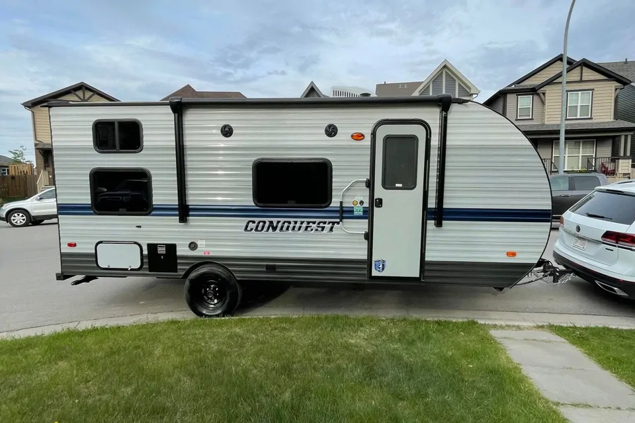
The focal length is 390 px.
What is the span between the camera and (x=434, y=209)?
15.3 feet

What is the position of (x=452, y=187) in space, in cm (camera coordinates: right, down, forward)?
(158, -28, 461)

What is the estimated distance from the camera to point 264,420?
2.86 meters

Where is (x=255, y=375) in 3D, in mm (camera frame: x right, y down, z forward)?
(-550, 1461, 3480)

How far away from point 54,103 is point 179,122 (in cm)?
160

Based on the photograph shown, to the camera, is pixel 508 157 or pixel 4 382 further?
pixel 508 157

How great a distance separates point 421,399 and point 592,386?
1587 mm

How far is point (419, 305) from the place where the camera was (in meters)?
5.59

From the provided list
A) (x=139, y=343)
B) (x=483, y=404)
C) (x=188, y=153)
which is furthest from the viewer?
(x=188, y=153)

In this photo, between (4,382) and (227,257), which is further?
(227,257)

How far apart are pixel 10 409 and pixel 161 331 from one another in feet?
5.19

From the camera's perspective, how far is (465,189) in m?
4.60

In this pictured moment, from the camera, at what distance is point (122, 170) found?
496cm

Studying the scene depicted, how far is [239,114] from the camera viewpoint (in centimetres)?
484

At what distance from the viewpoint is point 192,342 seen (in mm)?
4191

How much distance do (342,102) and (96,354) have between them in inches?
148

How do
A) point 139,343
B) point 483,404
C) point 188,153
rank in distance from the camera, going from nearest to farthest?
point 483,404 < point 139,343 < point 188,153

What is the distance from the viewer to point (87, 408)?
3.04 meters

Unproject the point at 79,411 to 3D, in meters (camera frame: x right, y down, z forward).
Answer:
(-1.83, 1.53, 3.00)

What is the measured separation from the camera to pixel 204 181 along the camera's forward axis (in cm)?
495

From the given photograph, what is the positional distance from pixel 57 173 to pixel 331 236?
3.62m

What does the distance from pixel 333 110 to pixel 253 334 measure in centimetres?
277

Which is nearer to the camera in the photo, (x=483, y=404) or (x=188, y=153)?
(x=483, y=404)
